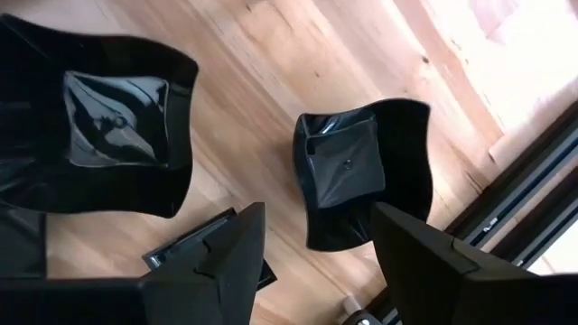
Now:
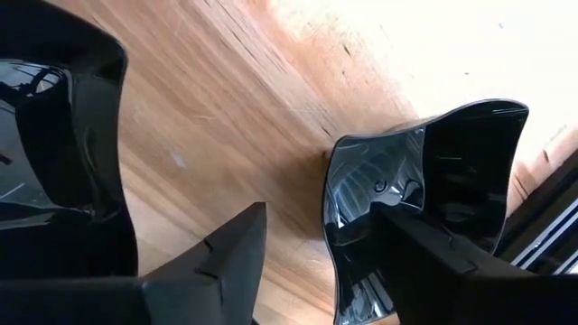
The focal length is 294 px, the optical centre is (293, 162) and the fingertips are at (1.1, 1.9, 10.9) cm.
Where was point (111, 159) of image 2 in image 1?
[182, 128]
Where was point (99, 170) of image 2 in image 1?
[172, 143]
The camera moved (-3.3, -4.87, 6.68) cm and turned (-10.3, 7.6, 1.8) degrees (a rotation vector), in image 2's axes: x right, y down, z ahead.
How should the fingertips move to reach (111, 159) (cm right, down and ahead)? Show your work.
Same point in image 1: (182, 128)
Lens distortion: small
With the camera's turn undone = (182, 128) rotated by (10.3, -7.6, -1.8) degrees = (127, 73)
Disparity in y = 73 − 159 = -86 px
Pixels from centre = 73 − 162 = -89 px
Depth = (focal length × move down − pixels from centre × move ahead) / disparity = (294 × (-4.87) − (-89) × 6.68) / (-86) = (-1431.78 − (-594.52)) / (-86) = -837.26 / (-86) = 9.7 cm
Right of the camera = (x − centre x) × depth / focal length = (111 − 293) × 9.7 / 294 = -6.0 cm
Down from the camera = (y − centre y) × depth / focal length = (159 − 162) × 9.7 / 294 = -0.1 cm
Offset = (right, down, depth) − fingertips = (-6.0, -0.1, 9.7) − (1.1, 1.9, 10.9) = (-7.1, -2.0, -1.2) cm
Is that point where the fingertips would close? no
